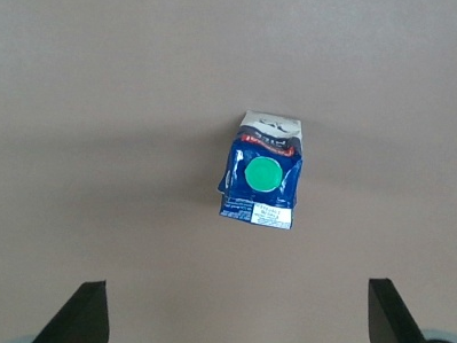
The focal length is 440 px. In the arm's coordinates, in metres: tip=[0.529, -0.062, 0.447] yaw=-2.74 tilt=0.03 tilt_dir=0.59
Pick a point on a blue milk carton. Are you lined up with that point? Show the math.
Blue milk carton: pixel (258, 186)
Going straight down, the gripper lands at: (261, 156)
Error right in the picture ~ -0.003 m
Error up in the picture ~ -0.027 m
Picture right, in the arm's axes = (cos(yaw), sin(yaw)) = (cos(-2.74), sin(-2.74)) = (-0.920, -0.391)
Picture up, in the arm's axes = (-sin(yaw), cos(yaw)) = (0.391, -0.920)
Move = error right * picture right + error up * picture up = -0.003 * (-0.920, -0.391) + (-0.027) * (0.391, -0.920) = (-0.008, 0.026) m
Target = tip + move = (0.529, -0.062) + (-0.008, 0.026) = (0.521, -0.036) m
Length of the move = sqrt((-0.008)**2 + 0.026**2) = 0.027 m
Lined up (within 0.02 m)? 0.027 >= 0.02, so no
